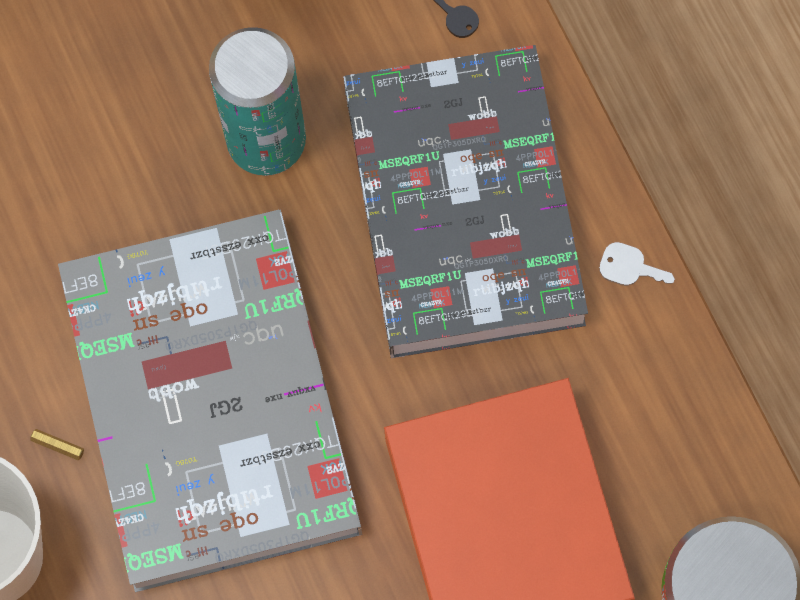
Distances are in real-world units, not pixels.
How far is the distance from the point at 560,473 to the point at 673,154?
2.691 feet

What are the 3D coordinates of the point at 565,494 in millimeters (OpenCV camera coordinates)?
(103, 121, 1583)

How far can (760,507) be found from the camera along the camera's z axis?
63.73 inches

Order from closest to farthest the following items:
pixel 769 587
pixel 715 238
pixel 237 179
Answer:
pixel 769 587 → pixel 237 179 → pixel 715 238

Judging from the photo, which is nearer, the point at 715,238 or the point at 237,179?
the point at 237,179

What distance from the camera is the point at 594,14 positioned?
2397 millimetres

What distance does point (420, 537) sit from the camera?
1577mm

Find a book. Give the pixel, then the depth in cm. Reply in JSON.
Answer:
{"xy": [208, 401], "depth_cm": 161.8}

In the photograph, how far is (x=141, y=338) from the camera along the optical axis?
1.631 m

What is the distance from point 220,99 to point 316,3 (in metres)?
0.176

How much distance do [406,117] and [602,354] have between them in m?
0.201

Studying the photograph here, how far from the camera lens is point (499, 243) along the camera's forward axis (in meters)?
1.642

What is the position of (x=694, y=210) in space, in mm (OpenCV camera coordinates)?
(270, -82, 2339)

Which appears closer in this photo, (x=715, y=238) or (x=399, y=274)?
(x=399, y=274)

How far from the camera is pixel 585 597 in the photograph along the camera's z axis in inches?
61.57

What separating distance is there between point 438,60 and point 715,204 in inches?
28.17

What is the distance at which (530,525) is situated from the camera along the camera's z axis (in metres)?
1.577

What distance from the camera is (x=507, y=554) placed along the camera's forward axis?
157.2 cm
